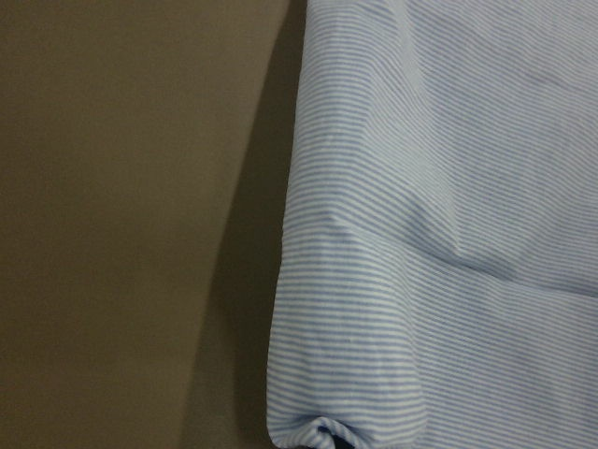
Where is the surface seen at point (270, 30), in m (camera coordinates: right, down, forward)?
(-0.013, -0.089, 0.197)

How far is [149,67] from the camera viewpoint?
7.16 inches

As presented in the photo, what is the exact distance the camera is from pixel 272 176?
19.8 centimetres

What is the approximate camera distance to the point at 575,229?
24.1cm

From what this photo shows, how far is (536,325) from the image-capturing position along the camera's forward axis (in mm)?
230

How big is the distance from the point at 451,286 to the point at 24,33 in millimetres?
216

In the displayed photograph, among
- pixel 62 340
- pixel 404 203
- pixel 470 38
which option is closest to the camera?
pixel 62 340

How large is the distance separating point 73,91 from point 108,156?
29 mm

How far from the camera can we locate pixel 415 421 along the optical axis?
17.2cm

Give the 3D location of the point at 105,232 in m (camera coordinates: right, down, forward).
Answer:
(-0.079, 0.002, 0.177)

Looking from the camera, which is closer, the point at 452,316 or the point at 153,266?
the point at 153,266

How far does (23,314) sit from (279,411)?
106 millimetres

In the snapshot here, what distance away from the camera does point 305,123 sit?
0.19 meters

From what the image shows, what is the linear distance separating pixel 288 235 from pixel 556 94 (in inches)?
7.19

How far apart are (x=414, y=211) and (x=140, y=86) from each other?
5.15 inches

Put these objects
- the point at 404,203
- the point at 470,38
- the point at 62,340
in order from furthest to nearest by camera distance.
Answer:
the point at 470,38 > the point at 404,203 > the point at 62,340

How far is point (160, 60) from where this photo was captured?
183 millimetres

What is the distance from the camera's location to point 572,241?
240mm

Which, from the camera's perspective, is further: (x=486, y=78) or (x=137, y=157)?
(x=486, y=78)

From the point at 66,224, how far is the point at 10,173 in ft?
0.09

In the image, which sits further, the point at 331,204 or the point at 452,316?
the point at 452,316

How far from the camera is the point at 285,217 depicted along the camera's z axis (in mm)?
190

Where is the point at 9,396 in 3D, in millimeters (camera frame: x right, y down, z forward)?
(-112, 65, 166)
